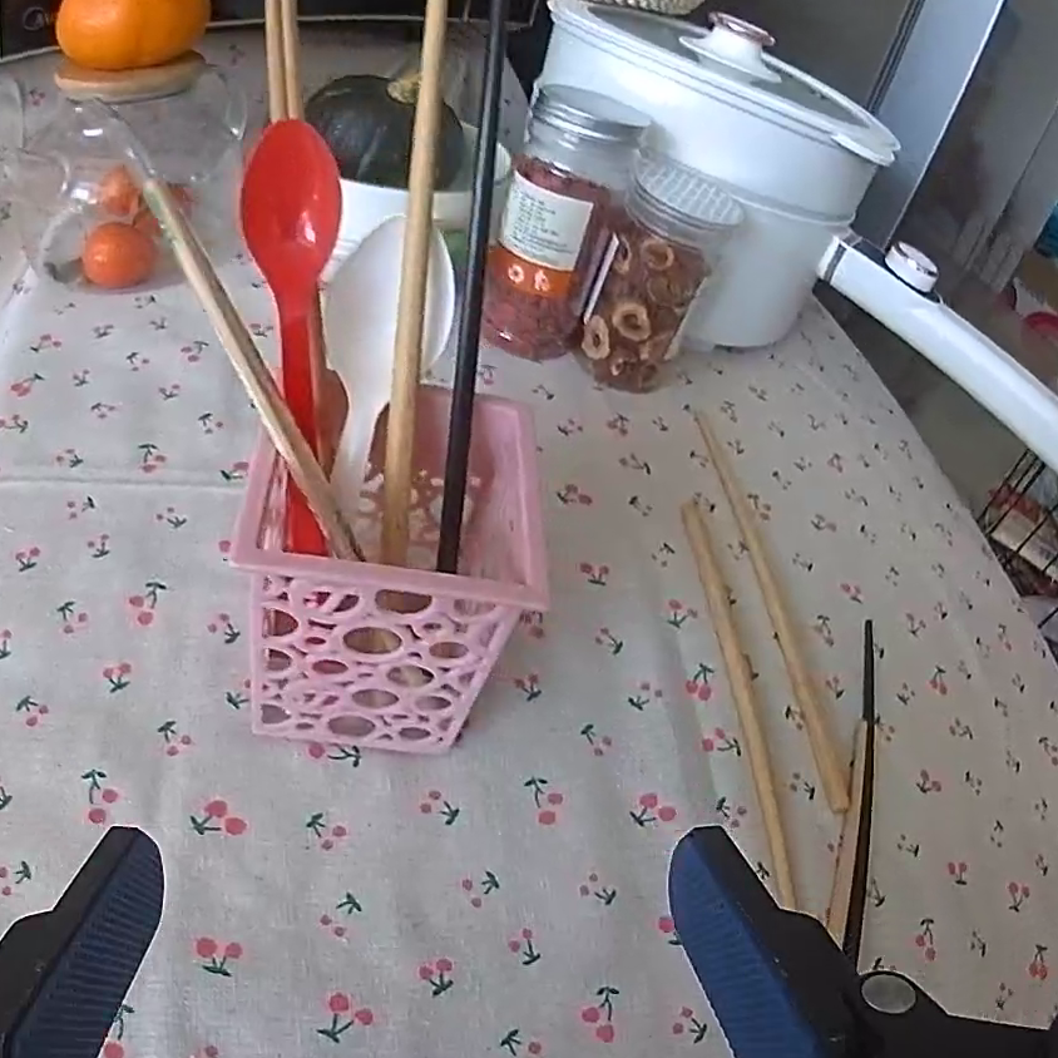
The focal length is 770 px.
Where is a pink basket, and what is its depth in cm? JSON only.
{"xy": [370, 654], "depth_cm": 21.3}
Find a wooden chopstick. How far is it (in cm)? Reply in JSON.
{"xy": [732, 490], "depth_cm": 37.4}
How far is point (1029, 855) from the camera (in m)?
0.276
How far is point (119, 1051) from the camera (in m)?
0.190
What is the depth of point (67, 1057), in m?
0.072
